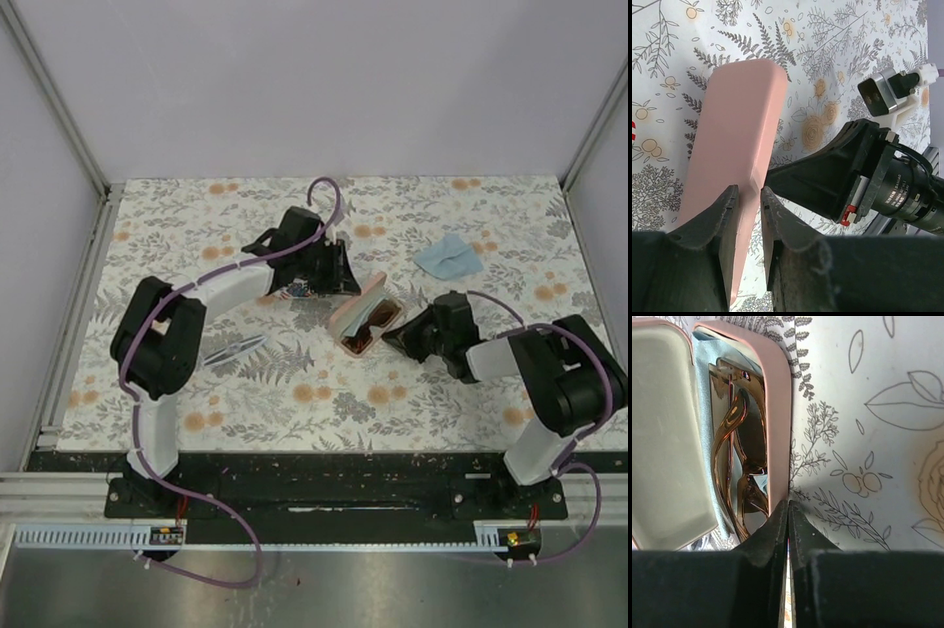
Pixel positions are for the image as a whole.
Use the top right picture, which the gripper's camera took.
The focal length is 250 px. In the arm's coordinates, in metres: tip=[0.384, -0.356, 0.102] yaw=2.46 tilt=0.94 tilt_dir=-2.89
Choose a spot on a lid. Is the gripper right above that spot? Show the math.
Lid: at (738, 123)
Going straight down, the gripper lands at: (741, 188)
Error right in the image: about 0.008 m
Error up in the image: about 0.039 m
Image right, in the arm's axes = (cos(yaw), sin(yaw)) = (cos(2.46), sin(2.46)) = (-0.777, 0.630)
Image up, in the arm's axes = (-sin(yaw), cos(yaw)) = (-0.630, -0.777)
Move = error right * image right + error up * image up = 0.008 * (-0.777, 0.630) + 0.039 * (-0.630, -0.777) = (-0.031, -0.025) m
Target = tip + move = (0.384, -0.356) + (-0.031, -0.025) = (0.353, -0.381) m
Length of the move = sqrt((-0.031)^2 + (-0.025)^2) = 0.040 m
Lined up (within 0.02 m)? 0.040 >= 0.02, so no
